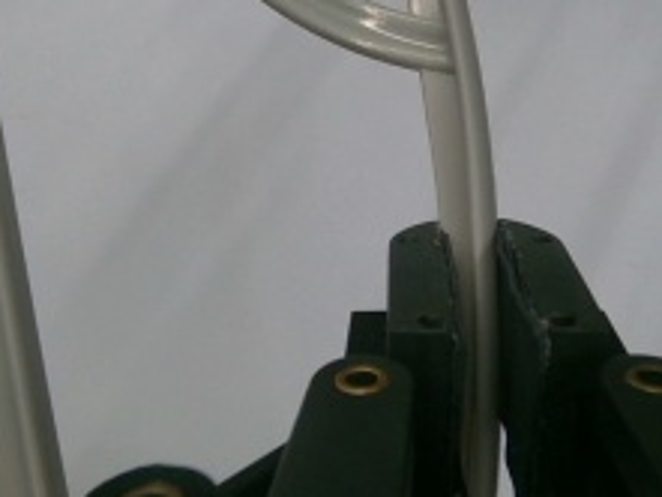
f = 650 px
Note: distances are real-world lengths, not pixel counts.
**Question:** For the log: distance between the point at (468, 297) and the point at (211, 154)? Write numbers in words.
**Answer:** eleven inches

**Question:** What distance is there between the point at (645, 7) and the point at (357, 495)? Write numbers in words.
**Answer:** fourteen inches

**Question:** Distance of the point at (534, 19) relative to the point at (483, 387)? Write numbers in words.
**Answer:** twelve inches

